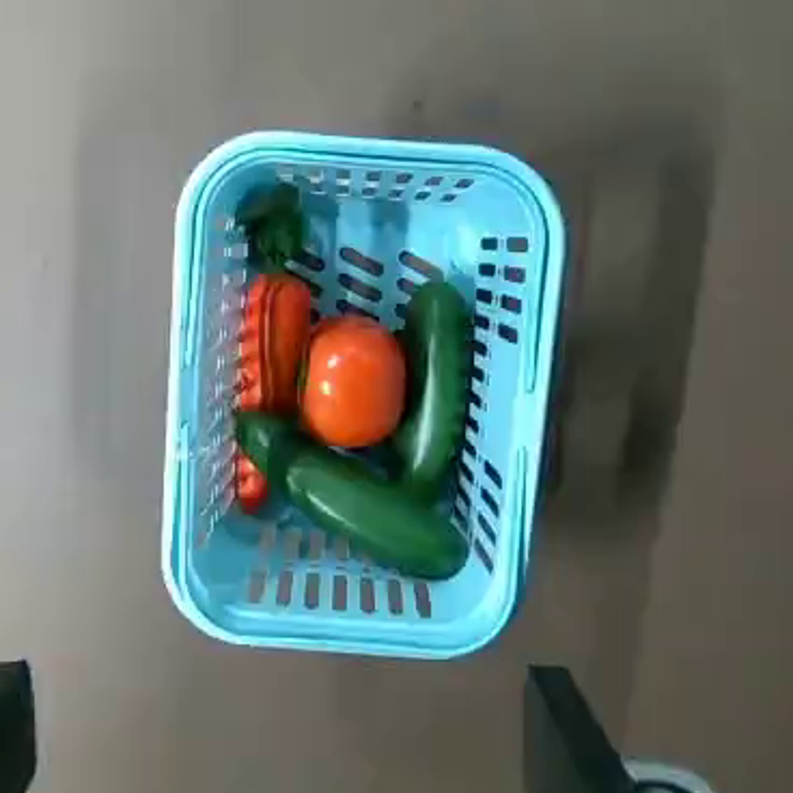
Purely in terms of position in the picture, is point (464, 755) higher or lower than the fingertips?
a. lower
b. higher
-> a.
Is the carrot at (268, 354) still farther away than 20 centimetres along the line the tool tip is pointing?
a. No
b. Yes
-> b.
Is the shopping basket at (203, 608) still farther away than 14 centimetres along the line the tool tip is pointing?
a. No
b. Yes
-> b.
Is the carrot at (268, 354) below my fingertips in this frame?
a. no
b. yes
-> a.
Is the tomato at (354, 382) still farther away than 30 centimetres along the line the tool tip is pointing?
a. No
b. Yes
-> b.
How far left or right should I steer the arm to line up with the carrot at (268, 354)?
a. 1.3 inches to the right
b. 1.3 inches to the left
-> b.
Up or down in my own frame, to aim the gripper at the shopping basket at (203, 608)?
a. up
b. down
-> b.
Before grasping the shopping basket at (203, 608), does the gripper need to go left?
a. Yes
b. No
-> a.
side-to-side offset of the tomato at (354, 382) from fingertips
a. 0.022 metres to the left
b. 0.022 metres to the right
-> b.
